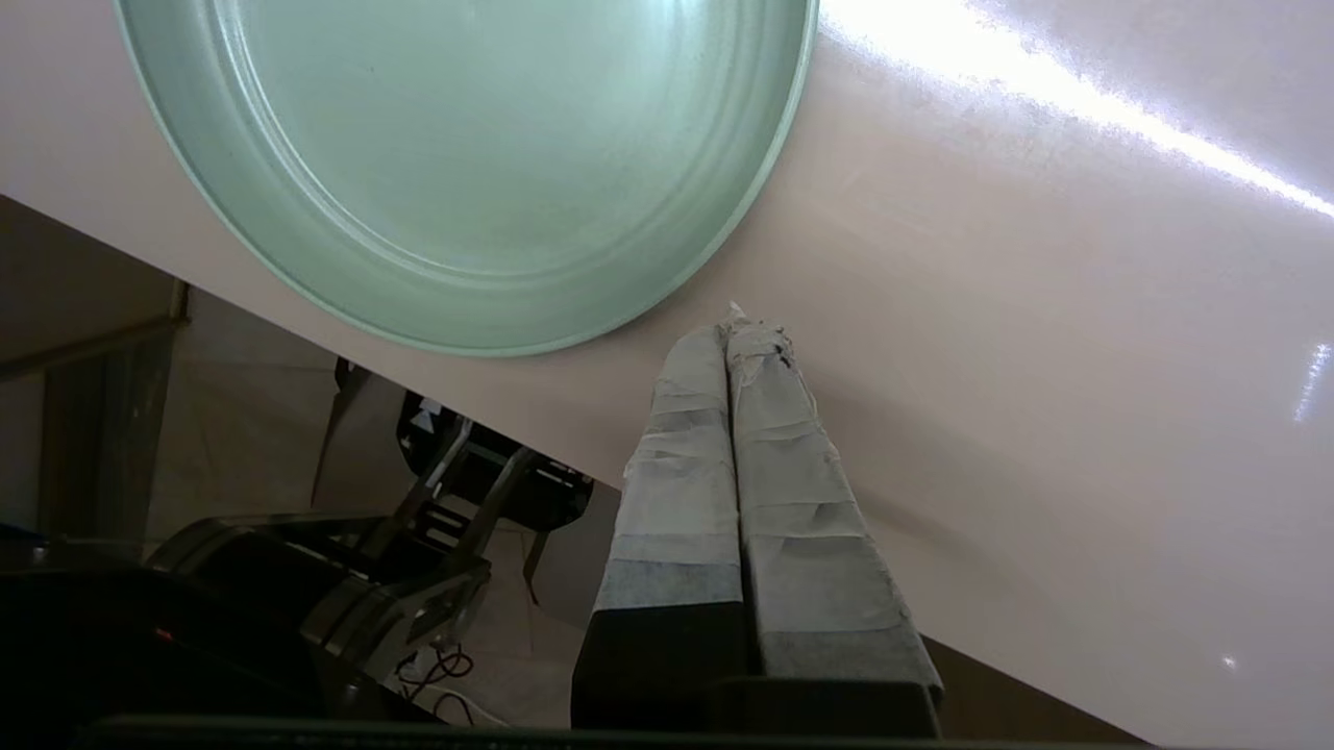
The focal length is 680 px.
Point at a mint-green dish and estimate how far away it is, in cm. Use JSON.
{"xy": [484, 163], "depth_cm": 20.7}
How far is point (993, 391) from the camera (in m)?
0.208
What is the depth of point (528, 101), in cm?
19.8
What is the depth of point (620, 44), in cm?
18.8
